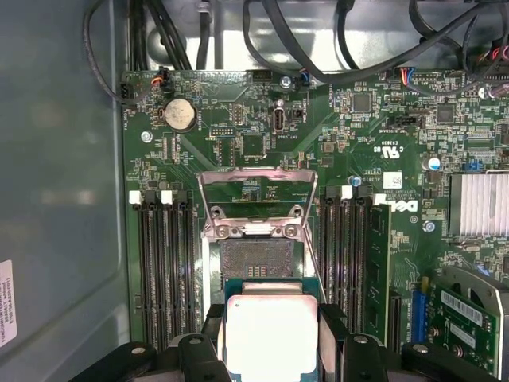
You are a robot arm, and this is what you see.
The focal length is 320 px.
Q1. Counting pixel rows from the top of the image, which of the round coin battery @ <177, 114> or the cpu has the higher row index?
A. the round coin battery
B. the cpu
A1. B.

Q2. Suppose something hits the round coin battery @ <177, 114> on the side opposite the cpu. Does the round coin battery @ <177, 114> move right or left in the image?
A. right
B. left
A2. A.

Q3. Suppose a haze effect is added that grows stronger toward the bottom of the picture; which of the finned silver heatsink or the round coin battery @ <177, 114> looks hazier?
A. the round coin battery
B. the finned silver heatsink
A3. B.

Q4. Is a left pan the correct fix for the round coin battery @ <177, 114> being off-centre?
A. no
B. yes
A4. B.

Q5. Scanning the image from left to right, is the finned silver heatsink passed before the open socket?
A. no
B. yes
A5. A.

Q6. Taking the top-left corner as the origin, which would have the minimum y pixel coordinate, the cpu or the finned silver heatsink?
A. the finned silver heatsink
B. the cpu
A6. A.

